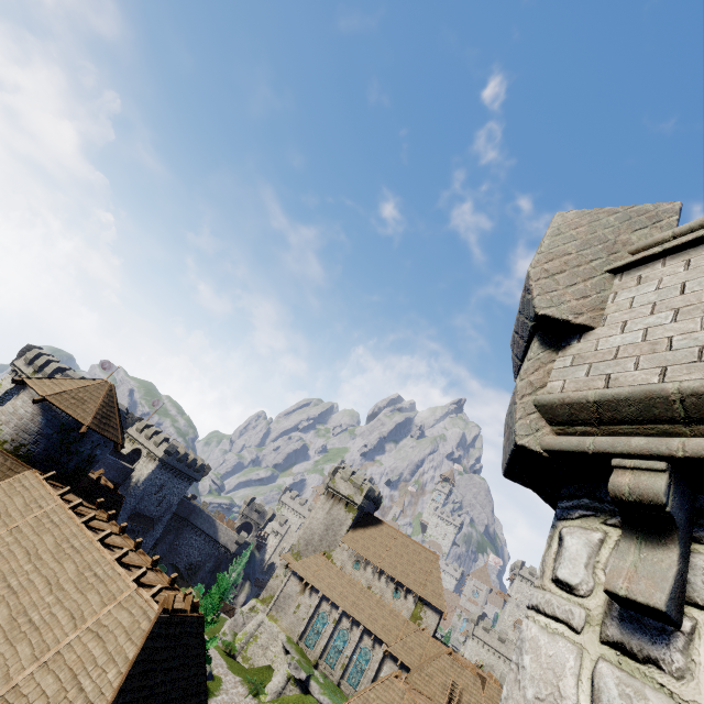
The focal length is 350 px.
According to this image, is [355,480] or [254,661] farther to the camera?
[355,480]

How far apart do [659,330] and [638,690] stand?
93.4 inches

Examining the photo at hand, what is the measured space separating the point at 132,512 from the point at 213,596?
44.9 meters

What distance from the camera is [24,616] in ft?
37.8

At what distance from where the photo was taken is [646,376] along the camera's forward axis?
2.62 metres

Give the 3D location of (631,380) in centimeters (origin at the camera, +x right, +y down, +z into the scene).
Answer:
(214, 21, 269)

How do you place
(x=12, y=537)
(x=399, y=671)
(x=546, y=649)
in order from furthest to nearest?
(x=399, y=671) → (x=12, y=537) → (x=546, y=649)

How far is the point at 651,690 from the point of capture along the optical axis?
1902mm

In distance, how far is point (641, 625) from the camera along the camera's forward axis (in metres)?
2.10

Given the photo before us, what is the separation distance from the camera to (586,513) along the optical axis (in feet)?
9.09

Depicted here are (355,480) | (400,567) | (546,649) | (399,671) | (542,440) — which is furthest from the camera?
(355,480)

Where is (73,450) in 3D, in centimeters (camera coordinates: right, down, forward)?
(-1449, 512, 1830)

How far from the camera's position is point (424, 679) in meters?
28.5

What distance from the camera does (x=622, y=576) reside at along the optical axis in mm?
2178

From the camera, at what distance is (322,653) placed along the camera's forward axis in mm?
39938

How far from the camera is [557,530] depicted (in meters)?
2.94

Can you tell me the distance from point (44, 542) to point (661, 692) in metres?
19.0

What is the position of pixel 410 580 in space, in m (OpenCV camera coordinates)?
(7.52, 29.16, 44.97)

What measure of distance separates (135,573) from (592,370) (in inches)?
651

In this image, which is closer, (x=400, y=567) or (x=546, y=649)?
(x=546, y=649)

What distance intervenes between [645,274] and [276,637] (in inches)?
2066

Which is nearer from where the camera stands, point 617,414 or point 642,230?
point 617,414

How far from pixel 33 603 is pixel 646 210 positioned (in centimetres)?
1910
